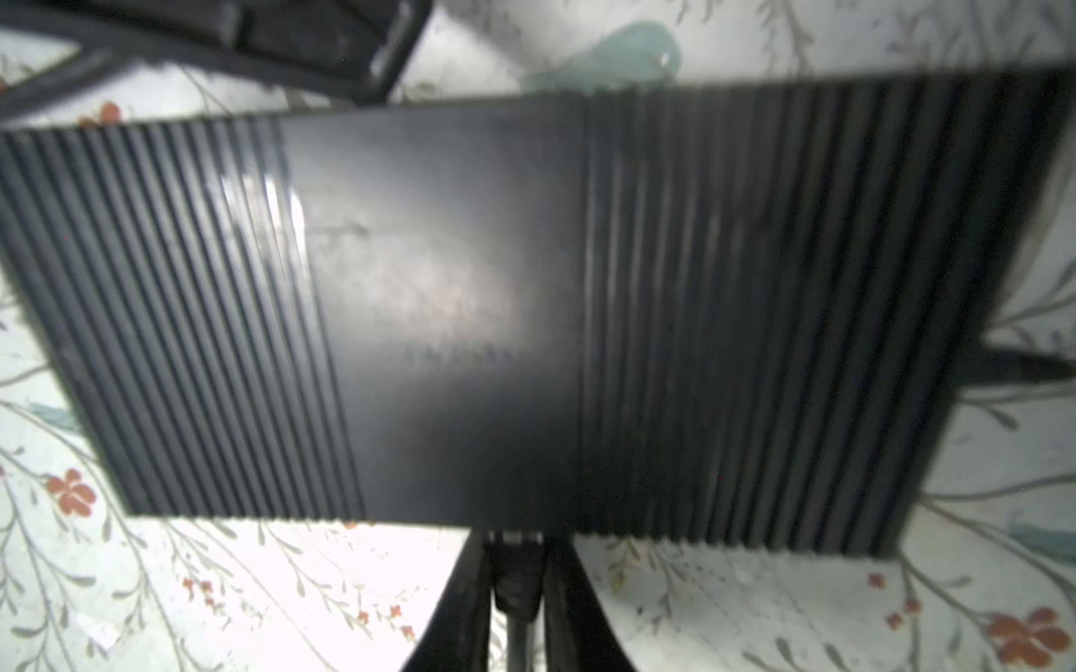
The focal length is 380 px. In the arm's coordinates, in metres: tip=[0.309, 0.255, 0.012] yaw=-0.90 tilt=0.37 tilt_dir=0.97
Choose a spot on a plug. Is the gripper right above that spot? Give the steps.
Plug: pixel (519, 581)
Going straight down, the gripper lands at: (514, 542)
Error right in the image ≈ 0.003 m
Error up in the image ≈ 0.002 m
Image right, in the arm's axes = (cos(yaw), sin(yaw)) = (cos(-0.90), sin(-0.90)) = (0.622, -0.783)
Image up, in the arm's axes = (-sin(yaw), cos(yaw)) = (0.783, 0.622)
Move = error right × image right + error up × image up = 0.003 × (0.622, -0.783) + 0.002 × (0.783, 0.622) = (0.003, -0.001) m
New position = tip + move = (0.309, 0.255) + (0.003, -0.001) = (0.312, 0.254) m
Distance to move = √(0.003² + (-0.001)²) = 0.003 m
Lined up (within 0.02 m)? 0.003 < 0.02, so yes
